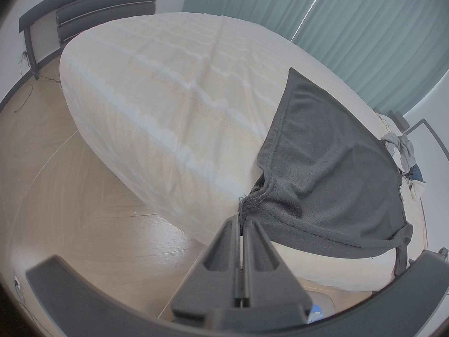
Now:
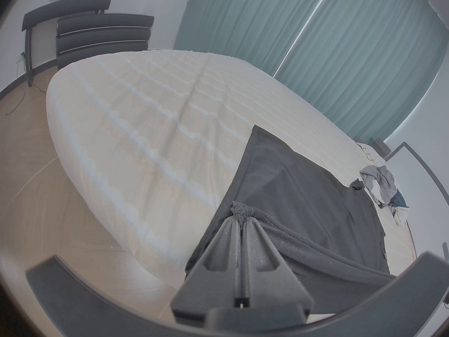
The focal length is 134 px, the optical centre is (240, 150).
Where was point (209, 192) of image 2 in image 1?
[252, 121]
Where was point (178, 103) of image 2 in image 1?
[206, 49]
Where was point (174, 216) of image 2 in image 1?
[219, 140]
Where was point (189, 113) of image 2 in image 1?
[218, 57]
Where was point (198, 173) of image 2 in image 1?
[238, 103]
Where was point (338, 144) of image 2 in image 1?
[360, 109]
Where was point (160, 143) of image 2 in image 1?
[196, 77]
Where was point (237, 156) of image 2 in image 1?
[273, 96]
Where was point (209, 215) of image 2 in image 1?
[255, 142]
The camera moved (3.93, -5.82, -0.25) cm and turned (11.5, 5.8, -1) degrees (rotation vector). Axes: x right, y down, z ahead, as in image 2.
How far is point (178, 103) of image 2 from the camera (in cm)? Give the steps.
Same point in image 1: (206, 49)
Lens distortion: too large to triangulate
Estimated depth ~ 25.6 cm
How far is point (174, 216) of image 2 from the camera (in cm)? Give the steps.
Same point in image 1: (219, 140)
Lens distortion: too large to triangulate
Estimated depth ~ 13.1 cm
